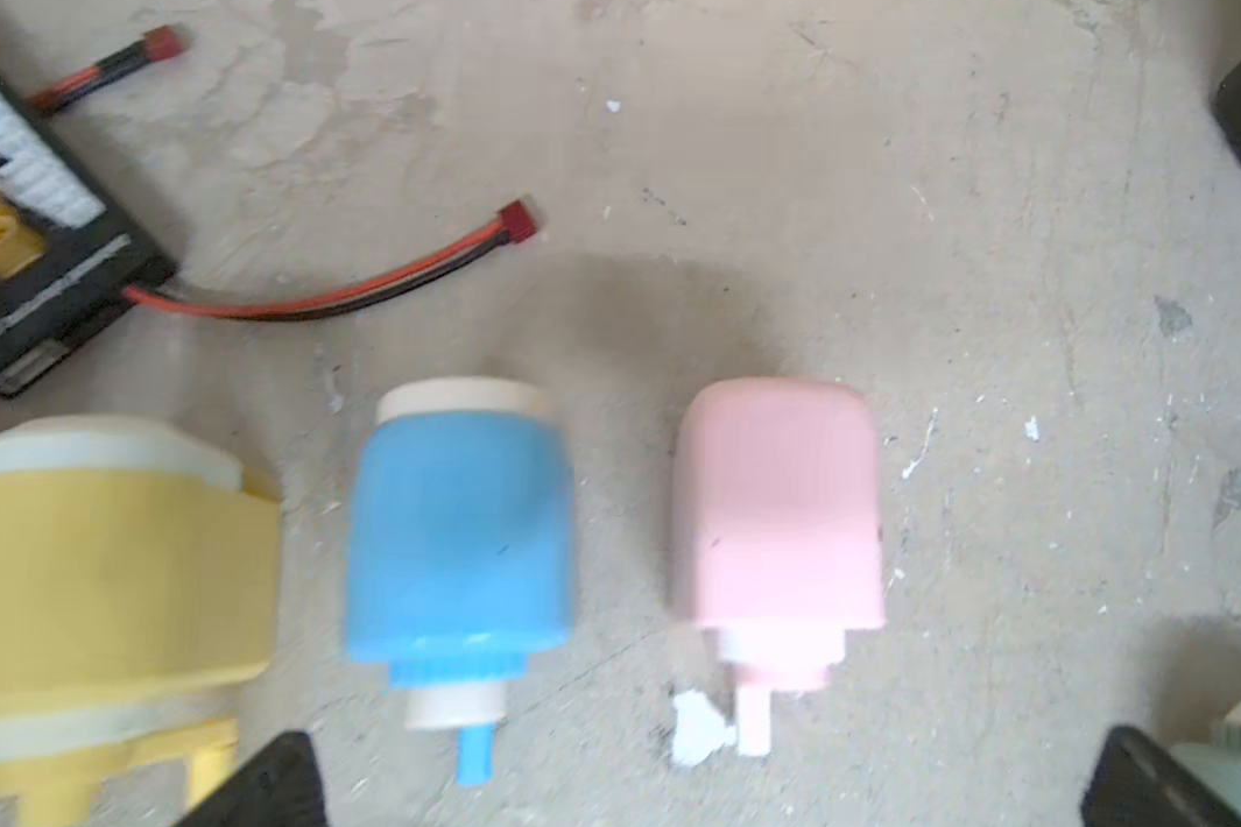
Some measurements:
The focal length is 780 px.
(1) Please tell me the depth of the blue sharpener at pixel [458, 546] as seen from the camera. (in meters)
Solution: 0.189 meters
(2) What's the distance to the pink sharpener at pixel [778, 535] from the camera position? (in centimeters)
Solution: 20.6 centimeters
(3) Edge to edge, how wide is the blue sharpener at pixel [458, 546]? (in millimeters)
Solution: 55 millimeters
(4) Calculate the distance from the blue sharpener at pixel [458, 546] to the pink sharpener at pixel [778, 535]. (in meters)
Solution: 0.080 meters
